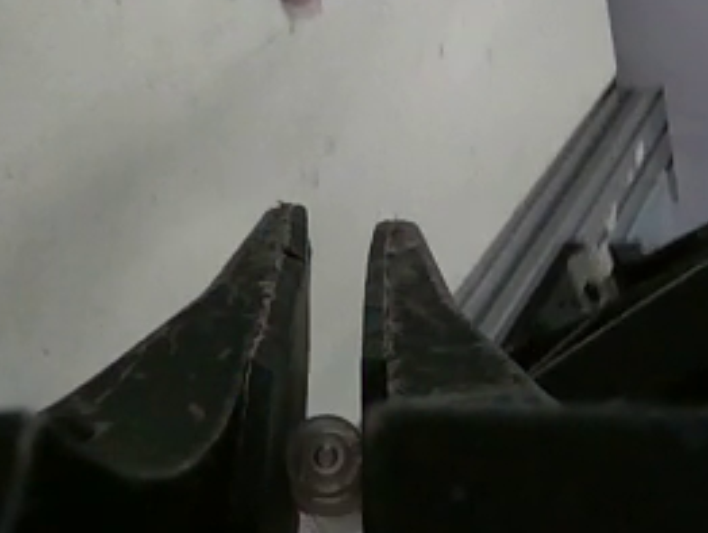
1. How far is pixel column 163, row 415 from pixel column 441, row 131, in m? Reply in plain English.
A string stretched from pixel column 163, row 415 to pixel column 441, row 131 would measure 0.399 m.
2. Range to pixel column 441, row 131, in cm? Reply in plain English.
The camera sees pixel column 441, row 131 at a depth of 47.1 cm.
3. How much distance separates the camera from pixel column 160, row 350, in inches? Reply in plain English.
In this image, the depth of pixel column 160, row 350 is roughly 3.9 in.
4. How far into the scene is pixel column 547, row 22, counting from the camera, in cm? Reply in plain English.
Looking through the camera, pixel column 547, row 22 is about 57.2 cm away.
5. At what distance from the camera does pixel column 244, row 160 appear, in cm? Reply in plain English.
Pixel column 244, row 160 is at a depth of 35.2 cm.
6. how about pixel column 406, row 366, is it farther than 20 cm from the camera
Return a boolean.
False
